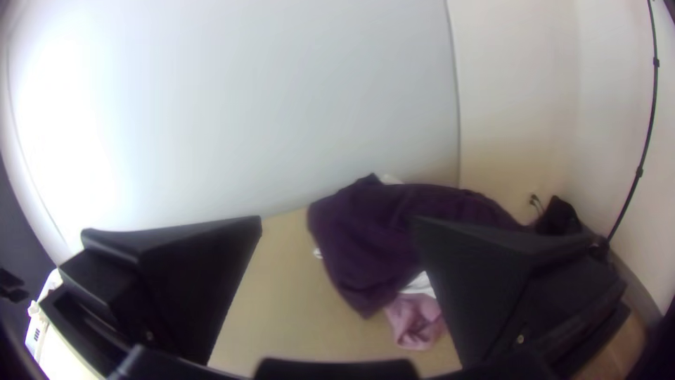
> Point (247,167) vs point (349,351): is the first one farther from the camera? True or false?
True.
> Give the depth of point (238,148) relative to the camera. (in inches) Just the number.
23
> Which is further off, point (465,233) or point (465,10)?
point (465,10)
